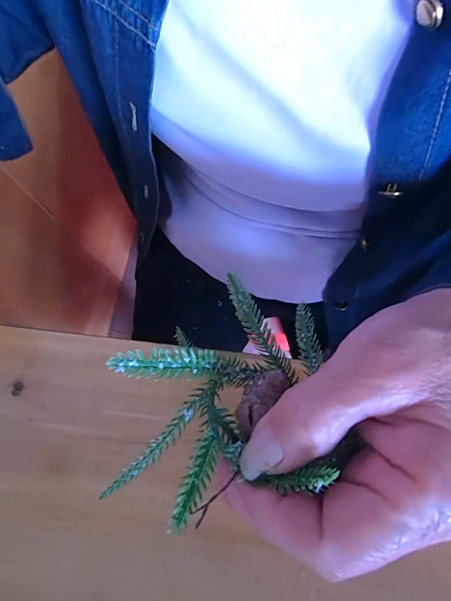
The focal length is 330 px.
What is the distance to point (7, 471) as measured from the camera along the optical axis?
0.214 m

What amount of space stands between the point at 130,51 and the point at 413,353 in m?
0.214

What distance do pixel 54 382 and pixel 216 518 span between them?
0.136m

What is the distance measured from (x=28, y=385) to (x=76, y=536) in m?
0.099

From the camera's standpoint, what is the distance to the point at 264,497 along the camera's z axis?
11.5 cm

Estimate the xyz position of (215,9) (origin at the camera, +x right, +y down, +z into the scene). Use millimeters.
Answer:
(-5, -146, 165)

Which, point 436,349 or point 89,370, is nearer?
point 436,349

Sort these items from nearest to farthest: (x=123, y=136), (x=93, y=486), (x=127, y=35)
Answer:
(x=127, y=35) < (x=93, y=486) < (x=123, y=136)

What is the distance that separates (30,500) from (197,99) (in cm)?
26.8

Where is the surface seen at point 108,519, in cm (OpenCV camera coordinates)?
(-7.2, 13.5, 20.5)

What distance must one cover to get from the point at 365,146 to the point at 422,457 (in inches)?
6.22

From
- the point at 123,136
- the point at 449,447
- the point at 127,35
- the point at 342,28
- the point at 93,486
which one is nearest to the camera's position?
the point at 449,447

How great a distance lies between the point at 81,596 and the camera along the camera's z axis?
194 millimetres

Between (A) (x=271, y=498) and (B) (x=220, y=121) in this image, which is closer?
(A) (x=271, y=498)

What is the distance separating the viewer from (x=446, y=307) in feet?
0.417

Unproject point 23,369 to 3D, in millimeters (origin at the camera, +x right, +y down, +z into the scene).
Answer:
(-139, 48, 227)

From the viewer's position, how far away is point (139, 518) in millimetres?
203

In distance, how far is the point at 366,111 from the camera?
17.4 cm

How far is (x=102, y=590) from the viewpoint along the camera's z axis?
0.195 metres

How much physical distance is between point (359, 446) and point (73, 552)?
19.3 centimetres

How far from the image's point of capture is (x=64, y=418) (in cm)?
22.1

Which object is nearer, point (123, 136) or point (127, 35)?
point (127, 35)

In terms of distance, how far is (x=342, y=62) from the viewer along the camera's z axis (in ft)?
0.552
